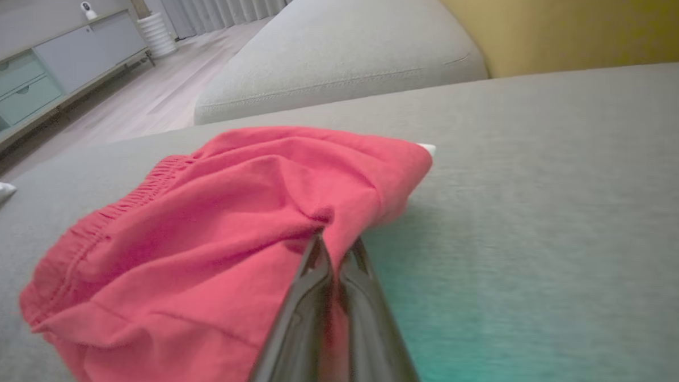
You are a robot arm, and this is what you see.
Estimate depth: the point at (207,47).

278.0 centimetres

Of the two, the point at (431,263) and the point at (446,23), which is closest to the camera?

the point at (431,263)

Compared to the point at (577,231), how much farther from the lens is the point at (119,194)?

11.7 centimetres

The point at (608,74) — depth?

26.1 centimetres

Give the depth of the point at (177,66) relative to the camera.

241.4 centimetres

